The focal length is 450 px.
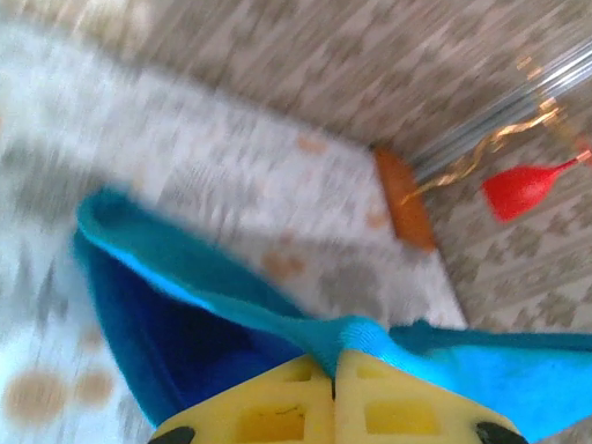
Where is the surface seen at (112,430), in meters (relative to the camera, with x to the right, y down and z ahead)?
(-0.143, 0.163, 0.364)

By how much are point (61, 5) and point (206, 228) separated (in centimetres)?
28.4

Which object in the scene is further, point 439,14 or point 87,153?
point 439,14

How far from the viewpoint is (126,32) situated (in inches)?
21.26

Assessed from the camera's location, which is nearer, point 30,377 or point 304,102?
point 30,377

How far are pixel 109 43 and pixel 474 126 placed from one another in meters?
0.713

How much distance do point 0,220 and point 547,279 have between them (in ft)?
2.780

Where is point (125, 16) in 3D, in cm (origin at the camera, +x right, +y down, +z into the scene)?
(-19.5, -23.6, 52.1)

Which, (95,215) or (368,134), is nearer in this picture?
(95,215)

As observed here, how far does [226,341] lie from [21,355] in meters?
0.161

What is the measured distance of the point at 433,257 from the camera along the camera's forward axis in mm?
903

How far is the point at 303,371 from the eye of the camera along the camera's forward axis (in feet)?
0.272

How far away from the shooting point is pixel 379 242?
0.786 meters

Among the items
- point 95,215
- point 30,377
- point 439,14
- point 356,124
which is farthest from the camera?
point 356,124

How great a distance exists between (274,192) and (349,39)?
246 mm

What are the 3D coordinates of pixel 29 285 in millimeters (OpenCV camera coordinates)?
(-211, 50, 372)

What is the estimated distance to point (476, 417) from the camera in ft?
0.209

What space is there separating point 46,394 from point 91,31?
39.6cm

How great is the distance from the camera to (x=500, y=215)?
2.370 ft

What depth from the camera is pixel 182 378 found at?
39.2 centimetres

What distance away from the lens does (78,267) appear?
0.404 metres

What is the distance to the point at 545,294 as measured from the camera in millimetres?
819

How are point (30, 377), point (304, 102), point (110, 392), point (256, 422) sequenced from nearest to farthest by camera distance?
point (256, 422) → point (30, 377) → point (110, 392) → point (304, 102)
